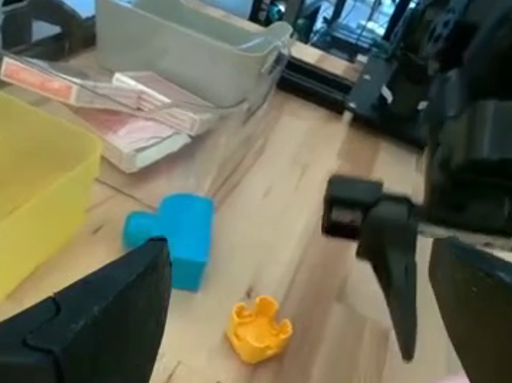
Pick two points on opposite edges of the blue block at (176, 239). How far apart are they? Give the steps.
Real span ≈ 5.9 cm
Edges: (123, 231), (209, 245)
Apparent span = √((209 − 123)² + (245 − 231)²) = 87 px
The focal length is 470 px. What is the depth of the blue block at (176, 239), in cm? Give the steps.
Distance from the camera = focal length × real span / apparent span = 470 × 5.9 / 87 = 31.9 cm
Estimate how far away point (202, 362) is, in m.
0.277
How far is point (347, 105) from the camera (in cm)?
56.8
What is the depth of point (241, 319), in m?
0.290
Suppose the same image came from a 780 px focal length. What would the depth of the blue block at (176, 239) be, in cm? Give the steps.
Distance from the camera = focal length × real span / apparent span = 780 × 5.9 / 87 = 52.9 cm
